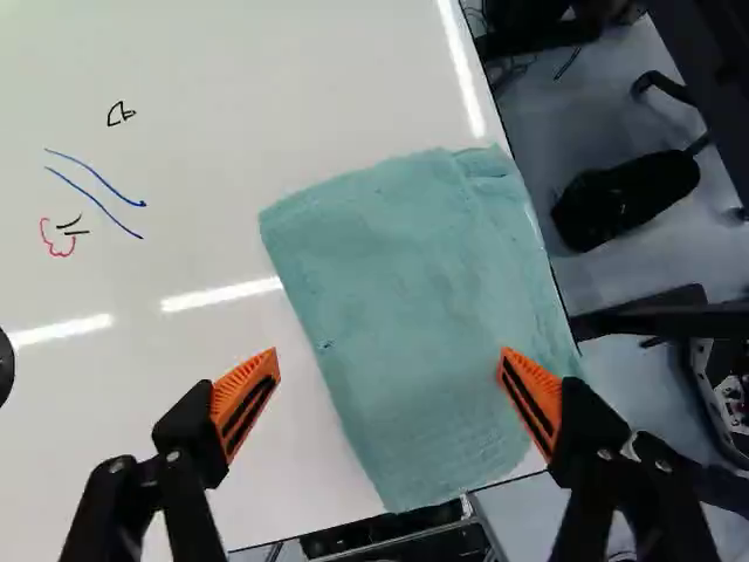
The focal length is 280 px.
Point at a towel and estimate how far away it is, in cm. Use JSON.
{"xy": [412, 264], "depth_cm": 21.1}
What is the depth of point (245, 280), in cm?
23.3
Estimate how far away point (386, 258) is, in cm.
21.1
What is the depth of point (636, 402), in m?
0.972
